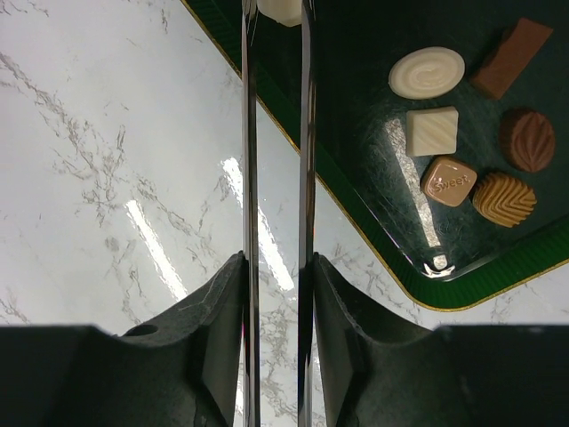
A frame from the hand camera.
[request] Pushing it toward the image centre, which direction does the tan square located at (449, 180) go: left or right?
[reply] left
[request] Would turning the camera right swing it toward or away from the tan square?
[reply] toward
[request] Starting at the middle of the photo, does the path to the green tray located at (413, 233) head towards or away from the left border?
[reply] away from
